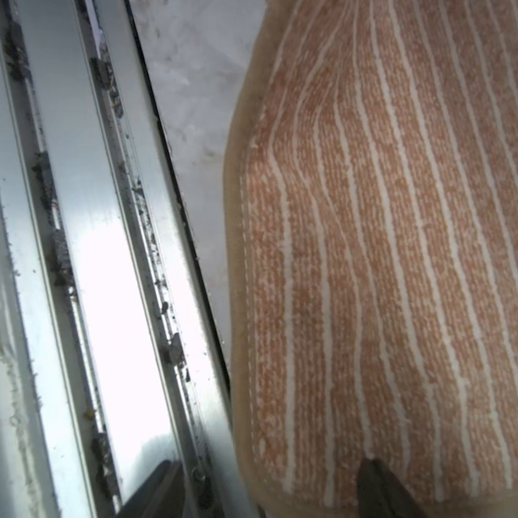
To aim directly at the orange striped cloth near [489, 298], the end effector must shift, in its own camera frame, up.
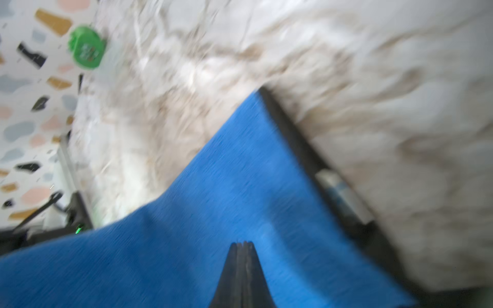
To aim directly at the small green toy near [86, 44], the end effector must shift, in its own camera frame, up.
